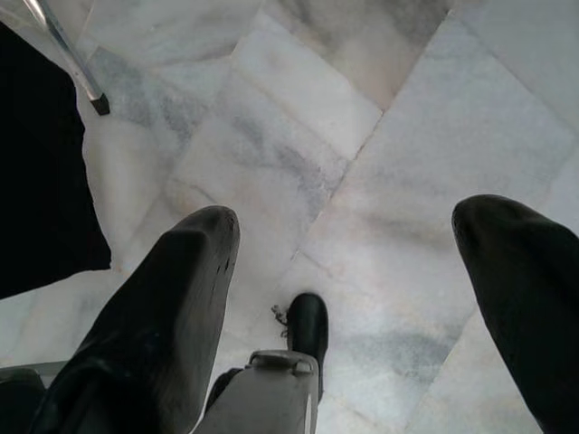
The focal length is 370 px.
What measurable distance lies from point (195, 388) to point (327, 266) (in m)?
0.582

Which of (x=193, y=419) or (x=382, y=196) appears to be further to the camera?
(x=382, y=196)

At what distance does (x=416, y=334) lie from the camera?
63.0 centimetres

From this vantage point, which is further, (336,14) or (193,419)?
(336,14)

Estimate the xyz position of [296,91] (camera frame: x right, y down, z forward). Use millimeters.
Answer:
(11, -221, 665)

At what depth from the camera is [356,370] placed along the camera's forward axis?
63.1 cm

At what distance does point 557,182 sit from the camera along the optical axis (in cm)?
63.3

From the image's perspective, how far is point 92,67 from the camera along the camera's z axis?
0.693 meters

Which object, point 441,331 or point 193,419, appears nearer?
point 193,419

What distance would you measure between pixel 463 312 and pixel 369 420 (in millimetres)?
246

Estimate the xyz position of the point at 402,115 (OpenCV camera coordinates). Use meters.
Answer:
(0.199, -0.175, 0.652)

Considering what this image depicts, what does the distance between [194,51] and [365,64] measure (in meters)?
0.315

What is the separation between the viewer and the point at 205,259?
0.232 feet

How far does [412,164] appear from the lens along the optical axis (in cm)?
64.6

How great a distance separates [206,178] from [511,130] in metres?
0.547

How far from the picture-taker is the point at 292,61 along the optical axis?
0.669 m

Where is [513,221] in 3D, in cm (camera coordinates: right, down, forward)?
(4.9, 0.2, 8.0)

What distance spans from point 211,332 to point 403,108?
2.135 ft

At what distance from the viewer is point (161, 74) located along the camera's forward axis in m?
0.683

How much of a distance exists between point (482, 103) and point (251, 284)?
51.8cm

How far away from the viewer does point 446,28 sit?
0.657m
